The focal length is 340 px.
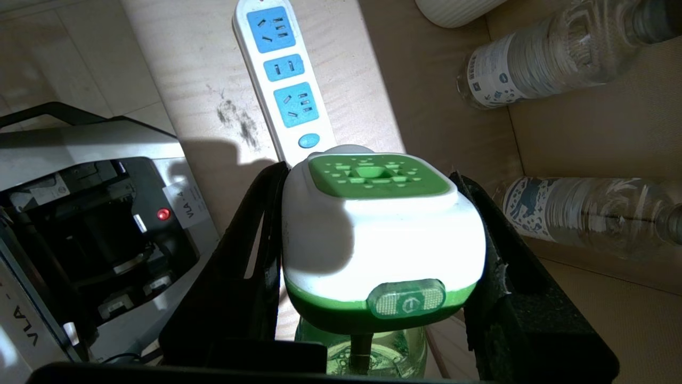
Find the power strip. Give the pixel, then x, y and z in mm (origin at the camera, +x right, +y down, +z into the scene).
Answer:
(282,80), at (-51, -97, 299)

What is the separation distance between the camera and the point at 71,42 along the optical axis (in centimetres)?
88.0

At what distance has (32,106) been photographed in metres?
0.79

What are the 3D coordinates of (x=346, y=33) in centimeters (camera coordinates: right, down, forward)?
(0.5, -15.8, 34.3)

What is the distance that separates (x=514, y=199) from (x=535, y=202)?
27mm

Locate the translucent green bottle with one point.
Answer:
(372, 354)

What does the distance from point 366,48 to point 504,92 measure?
143 mm

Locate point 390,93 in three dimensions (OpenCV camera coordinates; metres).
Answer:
(0.052, -0.103, 0.362)

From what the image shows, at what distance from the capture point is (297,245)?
0.08m

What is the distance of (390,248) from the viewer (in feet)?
0.24

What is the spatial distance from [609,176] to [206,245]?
75.5 centimetres

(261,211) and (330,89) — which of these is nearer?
(261,211)

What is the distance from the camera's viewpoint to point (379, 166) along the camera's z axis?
0.322 feet

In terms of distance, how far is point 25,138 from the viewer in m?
0.69

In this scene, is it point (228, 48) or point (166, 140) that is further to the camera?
point (166, 140)

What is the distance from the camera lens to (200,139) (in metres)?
0.31

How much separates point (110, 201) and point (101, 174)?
0.06m

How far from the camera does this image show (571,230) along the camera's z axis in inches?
12.58

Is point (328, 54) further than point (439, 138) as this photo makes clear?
No
